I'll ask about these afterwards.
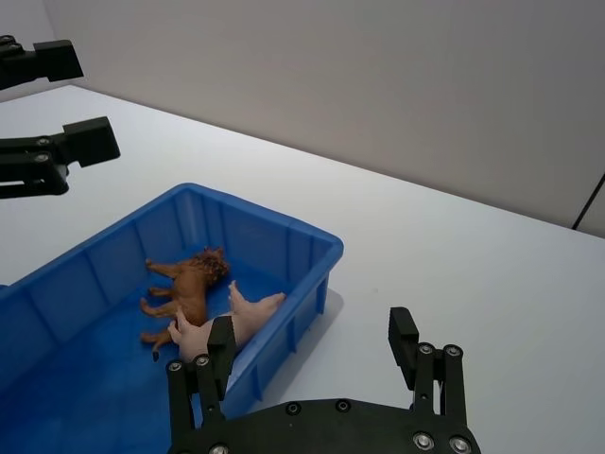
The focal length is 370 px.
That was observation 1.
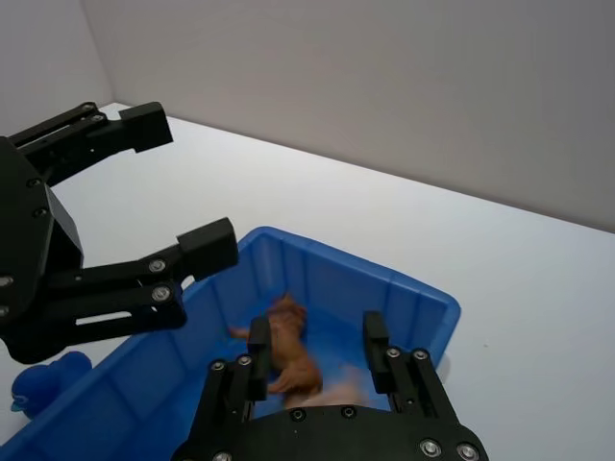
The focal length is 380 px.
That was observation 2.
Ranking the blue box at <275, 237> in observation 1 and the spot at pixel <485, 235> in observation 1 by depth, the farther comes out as the spot at pixel <485, 235> in observation 1.
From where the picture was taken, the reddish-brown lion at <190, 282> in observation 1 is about 32cm away.
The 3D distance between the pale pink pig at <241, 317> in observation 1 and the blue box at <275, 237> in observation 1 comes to 8cm.
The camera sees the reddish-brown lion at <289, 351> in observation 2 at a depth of 29cm.
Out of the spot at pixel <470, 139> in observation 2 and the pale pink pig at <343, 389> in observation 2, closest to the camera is the pale pink pig at <343, 389> in observation 2.
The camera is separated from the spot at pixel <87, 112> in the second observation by 16cm.
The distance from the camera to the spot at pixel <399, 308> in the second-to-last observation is 17cm.
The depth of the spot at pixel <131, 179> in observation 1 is 51cm.
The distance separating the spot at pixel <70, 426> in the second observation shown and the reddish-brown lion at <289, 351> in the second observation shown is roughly 14cm.
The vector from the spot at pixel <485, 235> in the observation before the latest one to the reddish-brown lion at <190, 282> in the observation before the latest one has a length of 33cm.
